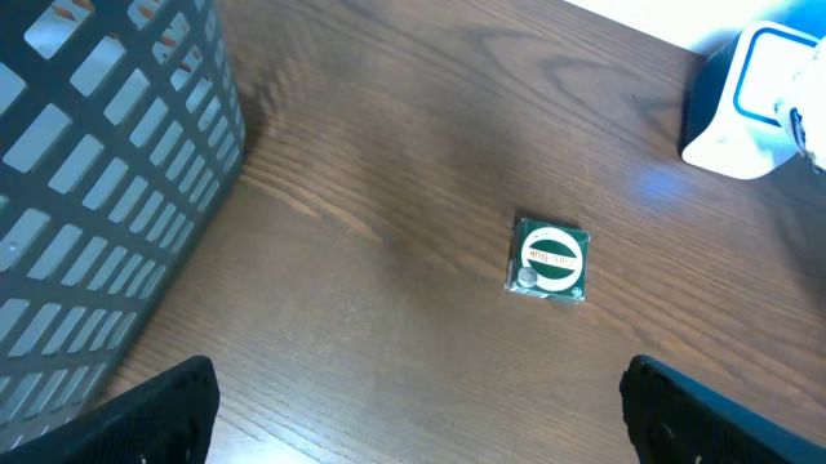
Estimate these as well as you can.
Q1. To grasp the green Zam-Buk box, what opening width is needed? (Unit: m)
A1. Around 0.065 meters, I'd say.

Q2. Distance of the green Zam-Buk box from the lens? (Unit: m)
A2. About 0.366 meters from the camera.

